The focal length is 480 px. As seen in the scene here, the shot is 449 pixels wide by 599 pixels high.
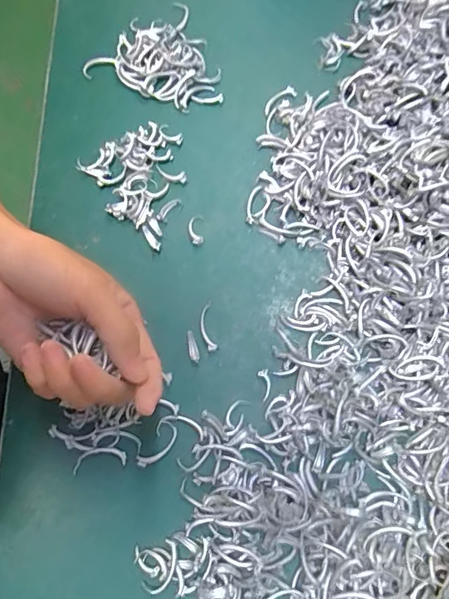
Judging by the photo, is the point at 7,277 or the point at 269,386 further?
the point at 269,386

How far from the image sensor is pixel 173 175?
1.156 ft

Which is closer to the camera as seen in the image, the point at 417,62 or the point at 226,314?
the point at 226,314

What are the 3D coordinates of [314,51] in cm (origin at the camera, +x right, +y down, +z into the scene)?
(6.9, -19.3, 39.2)

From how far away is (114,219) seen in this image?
342 millimetres

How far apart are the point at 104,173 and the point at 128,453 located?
195 millimetres

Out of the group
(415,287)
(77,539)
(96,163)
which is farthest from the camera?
(96,163)

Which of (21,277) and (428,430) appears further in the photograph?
(428,430)

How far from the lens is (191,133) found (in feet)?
1.205

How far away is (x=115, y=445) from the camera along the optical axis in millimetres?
292

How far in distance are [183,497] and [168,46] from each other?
327 mm

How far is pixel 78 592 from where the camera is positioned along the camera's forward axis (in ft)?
0.882

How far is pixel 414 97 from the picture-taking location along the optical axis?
1.177ft

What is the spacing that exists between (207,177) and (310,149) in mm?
77

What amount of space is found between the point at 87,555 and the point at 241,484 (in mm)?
101

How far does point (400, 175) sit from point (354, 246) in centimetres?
5.7

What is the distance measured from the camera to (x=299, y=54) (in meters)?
0.396

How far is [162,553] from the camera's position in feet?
0.894

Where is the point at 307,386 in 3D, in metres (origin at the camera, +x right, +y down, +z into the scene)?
(0.053, 0.057, 0.309)

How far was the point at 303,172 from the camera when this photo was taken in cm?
34.8

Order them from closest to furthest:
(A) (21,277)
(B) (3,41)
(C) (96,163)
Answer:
(A) (21,277) < (C) (96,163) < (B) (3,41)

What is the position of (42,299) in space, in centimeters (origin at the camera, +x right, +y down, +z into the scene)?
(-9.2, 0.0, 24.0)

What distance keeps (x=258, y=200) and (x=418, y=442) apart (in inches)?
7.61
